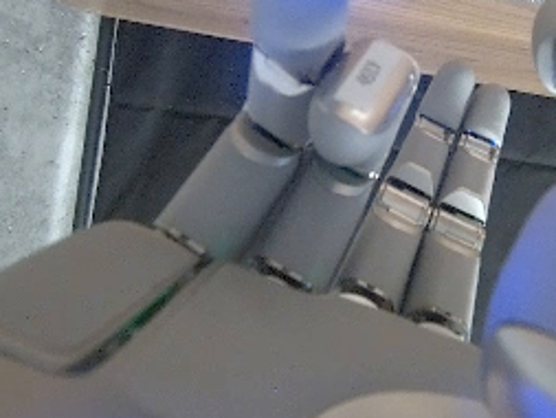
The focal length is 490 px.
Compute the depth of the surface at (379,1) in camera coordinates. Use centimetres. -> 39
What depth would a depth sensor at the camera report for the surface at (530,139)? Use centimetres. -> 54
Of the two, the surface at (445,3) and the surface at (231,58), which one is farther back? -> surface at (231,58)
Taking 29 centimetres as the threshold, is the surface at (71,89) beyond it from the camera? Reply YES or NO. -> YES
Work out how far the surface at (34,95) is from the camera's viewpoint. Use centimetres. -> 66
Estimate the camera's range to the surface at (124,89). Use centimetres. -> 72
